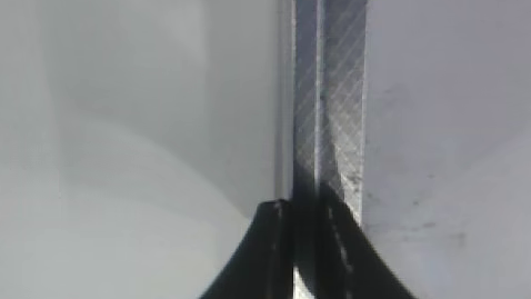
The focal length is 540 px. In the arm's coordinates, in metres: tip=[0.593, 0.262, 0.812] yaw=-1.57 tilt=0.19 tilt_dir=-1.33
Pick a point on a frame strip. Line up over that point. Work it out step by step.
Frame strip: pixel (304, 229)
Going straight down, the gripper lands at: (283, 195)
Gap right in the image ≈ 0.002 m
Gap up in the image ≈ 0.002 m
Image right, in the arm's axes = (cos(yaw), sin(yaw)) = (cos(-1.57), sin(-1.57)) = (0.001, -1.000)
Image up, in the arm's axes = (-sin(yaw), cos(yaw)) = (1.000, 0.001)
Move = gap right × image right + gap up × image up = 0.002 × (0.001, -1.000) + 0.002 × (1.000, 0.001) = (0.002, -0.002) m
Goal = tip + move = (0.593, 0.262) + (0.002, -0.002) = (0.595, 0.260) m
Length of the move = √(0.002² + (-0.002)²) = 0.003 m
Lined up before moving (within 0.02 m)? 0.003 < 0.02, so yes
